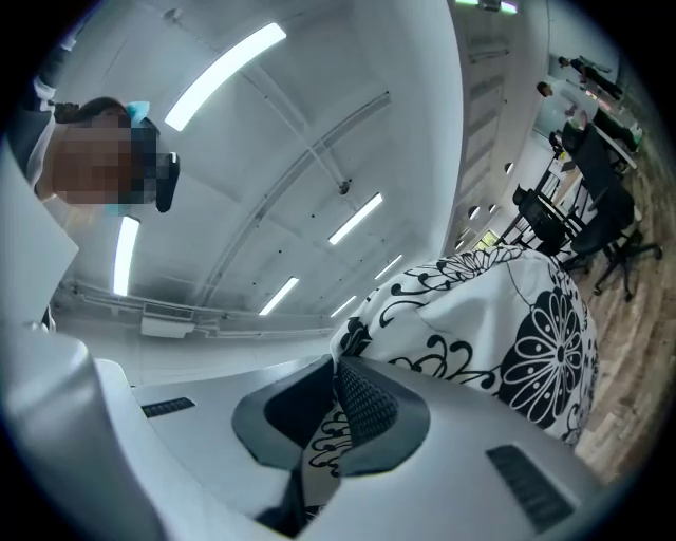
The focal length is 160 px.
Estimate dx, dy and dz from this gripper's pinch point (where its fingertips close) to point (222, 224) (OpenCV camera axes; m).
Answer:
(-1.705, -0.794, 1.882)

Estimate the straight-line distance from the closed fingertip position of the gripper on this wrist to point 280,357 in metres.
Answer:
4.686

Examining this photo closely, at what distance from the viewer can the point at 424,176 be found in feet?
9.079

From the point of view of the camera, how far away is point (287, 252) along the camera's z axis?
132.18 inches

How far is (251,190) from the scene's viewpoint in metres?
1.917

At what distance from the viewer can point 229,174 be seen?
1.609m

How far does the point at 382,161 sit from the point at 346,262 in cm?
303.3

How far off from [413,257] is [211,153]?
6356 millimetres

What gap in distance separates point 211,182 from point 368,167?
270.1 cm

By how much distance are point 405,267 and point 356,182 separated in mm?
4041

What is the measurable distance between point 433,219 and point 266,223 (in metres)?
4.026

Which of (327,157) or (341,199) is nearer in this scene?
(327,157)

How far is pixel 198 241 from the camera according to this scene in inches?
75.19

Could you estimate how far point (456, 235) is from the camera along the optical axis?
19.585 feet

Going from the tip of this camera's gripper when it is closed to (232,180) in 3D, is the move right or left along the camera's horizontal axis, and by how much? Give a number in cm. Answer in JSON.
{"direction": "left", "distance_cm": 137.1}

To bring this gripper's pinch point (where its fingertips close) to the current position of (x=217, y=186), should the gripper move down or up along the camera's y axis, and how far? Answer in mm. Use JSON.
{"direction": "up", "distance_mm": 1196}

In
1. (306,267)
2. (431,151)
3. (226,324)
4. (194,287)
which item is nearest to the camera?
(431,151)

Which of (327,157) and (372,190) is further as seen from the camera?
(372,190)

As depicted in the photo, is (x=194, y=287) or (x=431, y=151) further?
(x=194, y=287)

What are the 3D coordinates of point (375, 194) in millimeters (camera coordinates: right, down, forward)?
(609, -1314, 2426)

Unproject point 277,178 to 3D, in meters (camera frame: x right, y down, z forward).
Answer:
(-0.871, -1.377, 1.983)

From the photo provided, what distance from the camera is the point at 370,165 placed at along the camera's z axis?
276.6cm

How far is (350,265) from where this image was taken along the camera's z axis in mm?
5278

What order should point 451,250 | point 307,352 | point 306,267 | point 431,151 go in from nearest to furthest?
point 431,151 < point 306,267 < point 307,352 < point 451,250

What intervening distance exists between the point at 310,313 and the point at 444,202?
5.597 m

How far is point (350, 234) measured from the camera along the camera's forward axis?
4.069 m

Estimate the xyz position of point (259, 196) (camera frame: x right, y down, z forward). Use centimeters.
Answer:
(-114.7, -114.1, 203.3)
